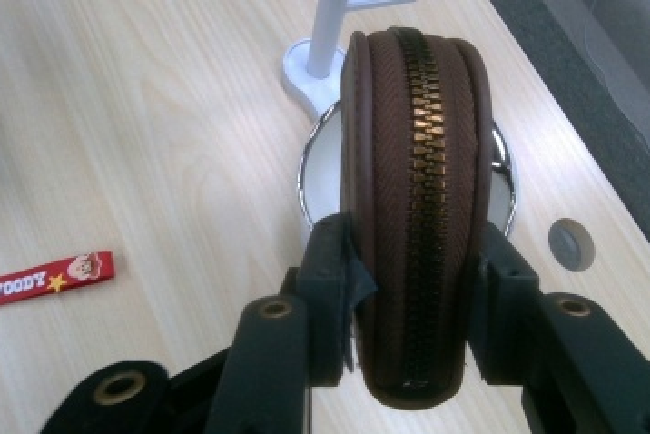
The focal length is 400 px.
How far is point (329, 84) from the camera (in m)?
0.321
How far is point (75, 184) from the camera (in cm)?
26.0
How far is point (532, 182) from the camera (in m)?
0.365
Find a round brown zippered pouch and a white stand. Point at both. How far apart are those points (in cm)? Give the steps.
Round brown zippered pouch: pixel (416, 153), depth ≈ 7.9 cm
White stand: pixel (313, 62), depth ≈ 30.9 cm
Difference across the image ≈ 12.0 cm
Depth difference = 30.9 - 7.9 = 23.0 cm
Distance = sqrt(difference across the image^2 + depth difference^2) = sqrt(12.0^2 + 23.0^2) = 25.9 cm
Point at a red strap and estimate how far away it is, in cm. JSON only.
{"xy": [71, 273], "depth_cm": 23.2}
